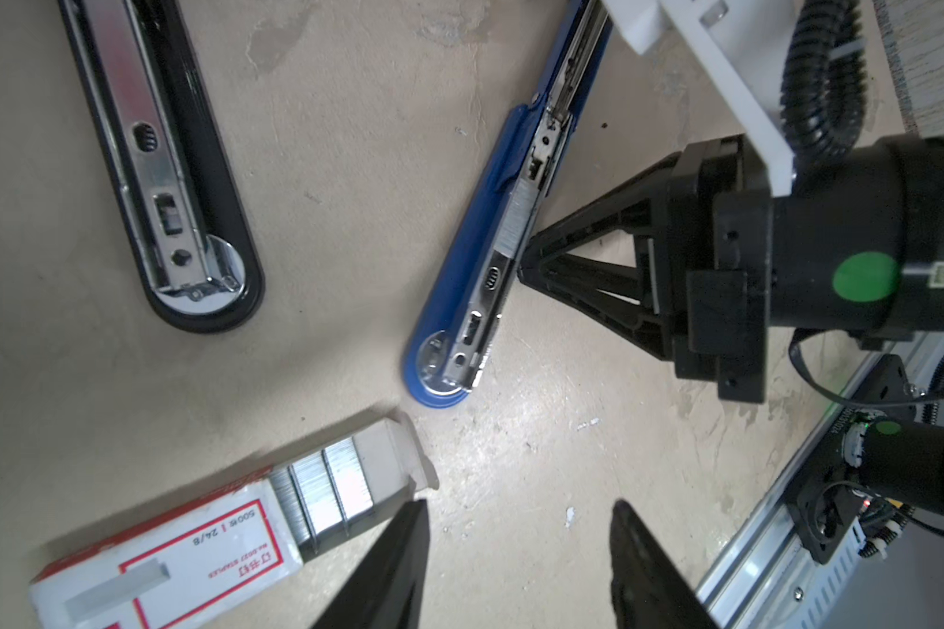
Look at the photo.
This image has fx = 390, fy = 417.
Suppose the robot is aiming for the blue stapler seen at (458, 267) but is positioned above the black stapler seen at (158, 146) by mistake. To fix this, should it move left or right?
right
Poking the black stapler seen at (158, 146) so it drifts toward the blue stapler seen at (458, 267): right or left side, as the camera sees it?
left
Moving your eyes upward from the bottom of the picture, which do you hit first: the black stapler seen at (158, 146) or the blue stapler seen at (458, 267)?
the blue stapler
